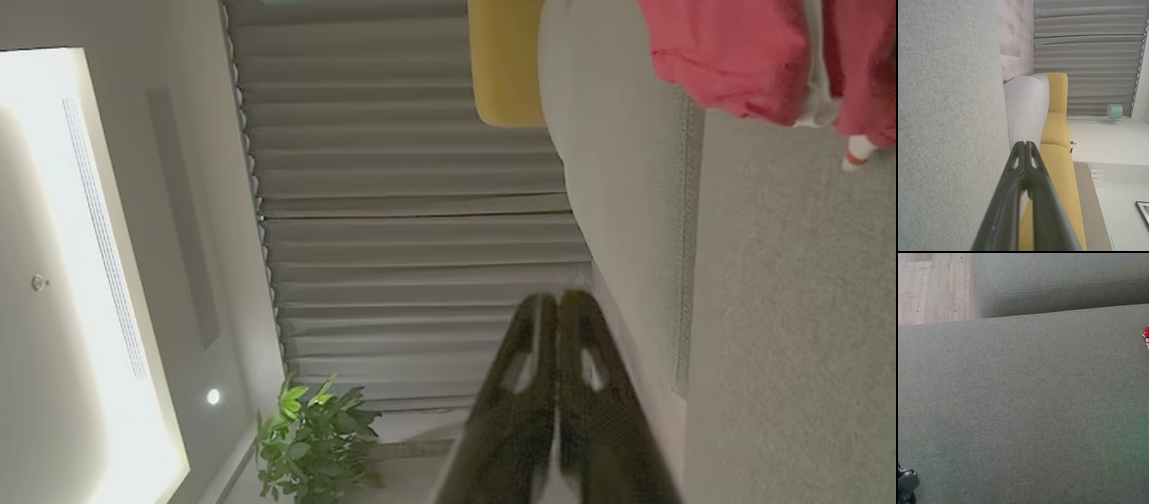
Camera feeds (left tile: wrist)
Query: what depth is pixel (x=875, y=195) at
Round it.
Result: 0.17 m.
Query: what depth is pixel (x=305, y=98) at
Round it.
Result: 3.79 m.
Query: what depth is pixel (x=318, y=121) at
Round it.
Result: 3.82 m.
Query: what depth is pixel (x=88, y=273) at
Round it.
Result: 3.24 m.
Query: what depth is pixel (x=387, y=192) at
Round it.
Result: 3.93 m.
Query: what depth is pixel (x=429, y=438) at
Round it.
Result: 3.88 m.
